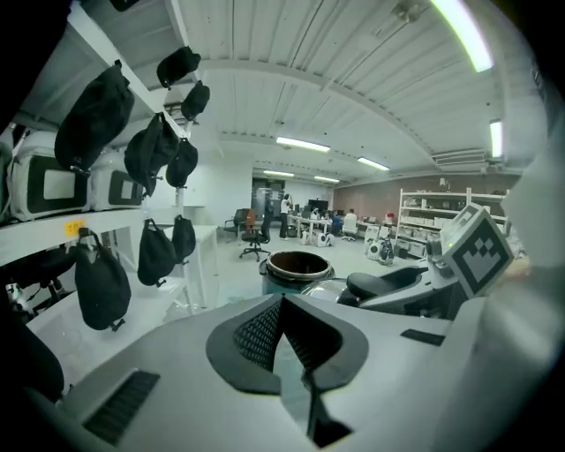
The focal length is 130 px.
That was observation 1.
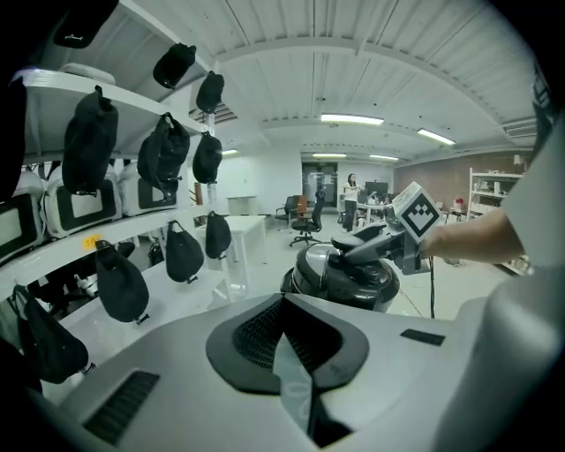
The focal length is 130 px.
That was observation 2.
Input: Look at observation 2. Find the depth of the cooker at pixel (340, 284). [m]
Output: 0.21m
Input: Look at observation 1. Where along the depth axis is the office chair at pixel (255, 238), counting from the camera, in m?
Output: 2.64m
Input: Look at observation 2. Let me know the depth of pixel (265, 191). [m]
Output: 4.36m
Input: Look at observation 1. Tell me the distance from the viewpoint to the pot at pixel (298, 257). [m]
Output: 0.54m
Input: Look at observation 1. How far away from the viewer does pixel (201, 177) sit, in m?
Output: 3.84m
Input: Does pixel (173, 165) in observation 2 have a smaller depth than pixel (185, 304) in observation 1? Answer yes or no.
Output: yes
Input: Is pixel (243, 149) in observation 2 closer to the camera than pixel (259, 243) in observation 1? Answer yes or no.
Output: no
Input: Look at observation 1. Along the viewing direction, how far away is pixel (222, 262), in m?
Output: 2.40m
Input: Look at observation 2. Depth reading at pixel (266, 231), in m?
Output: 3.78m
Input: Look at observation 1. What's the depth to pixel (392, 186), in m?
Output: 3.79m
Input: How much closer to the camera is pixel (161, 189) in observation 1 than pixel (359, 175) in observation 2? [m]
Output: 1.21m
